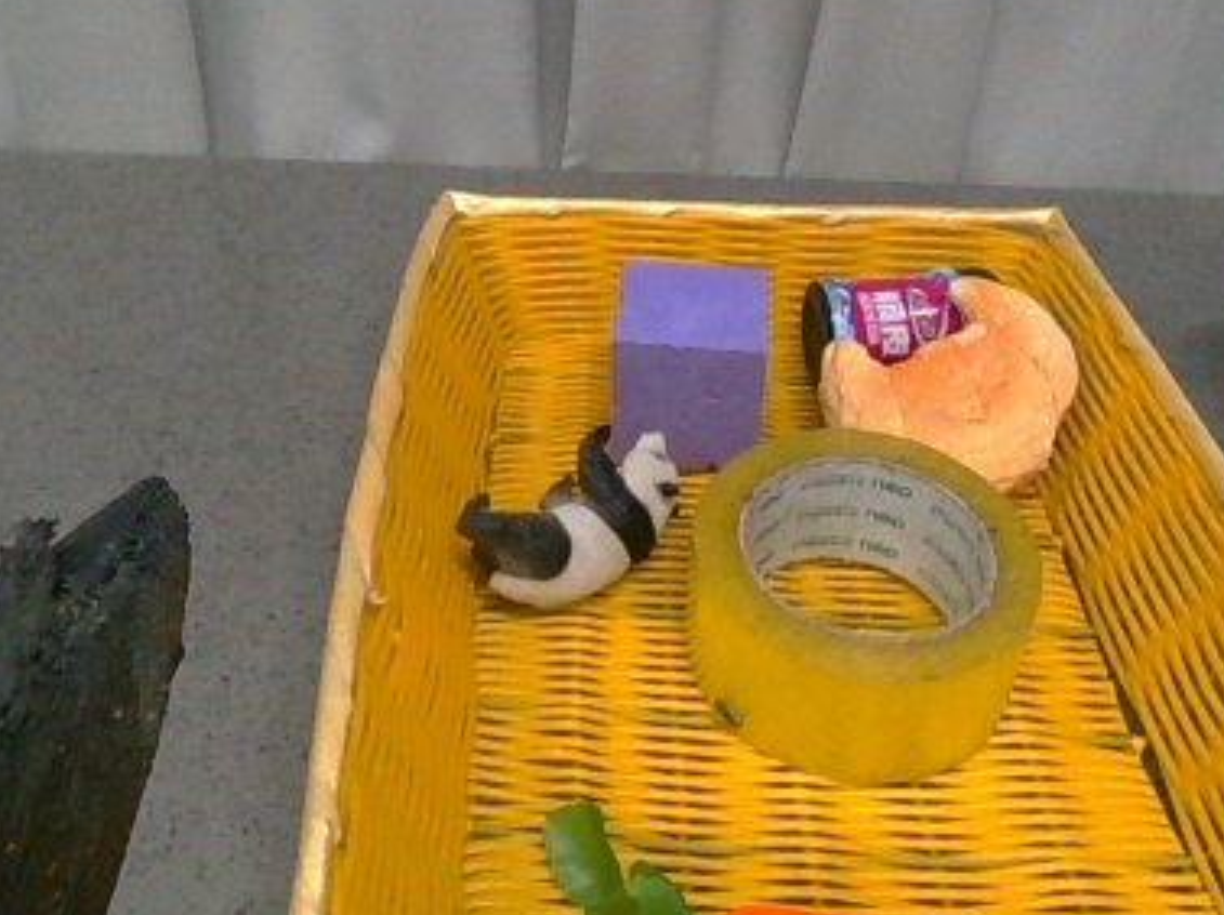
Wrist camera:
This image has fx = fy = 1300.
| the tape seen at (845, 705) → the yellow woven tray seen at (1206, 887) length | 116 millimetres |
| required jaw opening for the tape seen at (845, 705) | 100 millimetres |
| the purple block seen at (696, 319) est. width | 56 millimetres |
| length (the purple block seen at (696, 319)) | 78 millimetres |
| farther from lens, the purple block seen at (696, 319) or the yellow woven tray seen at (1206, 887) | The purple block |
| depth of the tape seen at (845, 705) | 373 millimetres |
